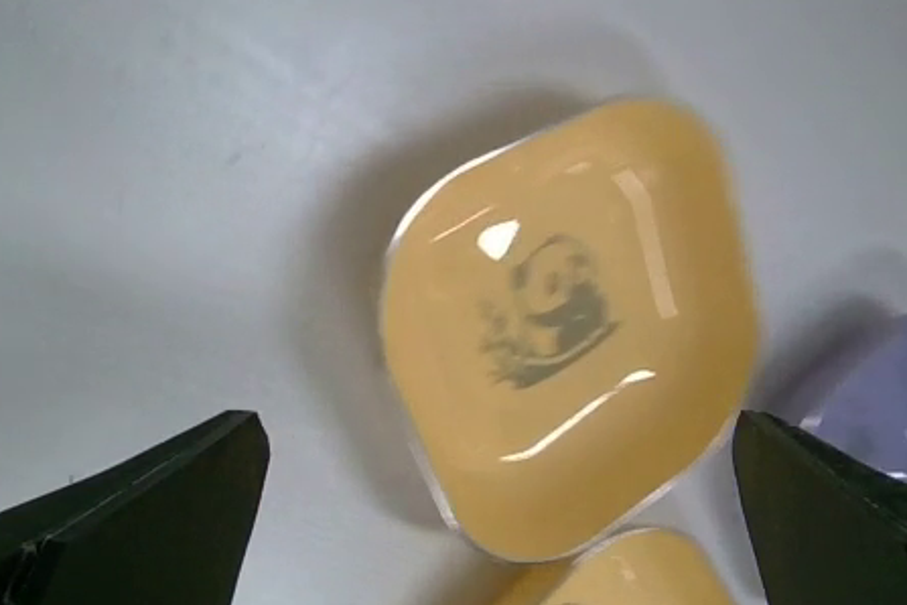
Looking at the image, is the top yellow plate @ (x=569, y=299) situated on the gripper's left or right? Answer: Right.
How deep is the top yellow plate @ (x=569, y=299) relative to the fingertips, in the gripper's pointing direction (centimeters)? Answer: 11.5 centimetres.
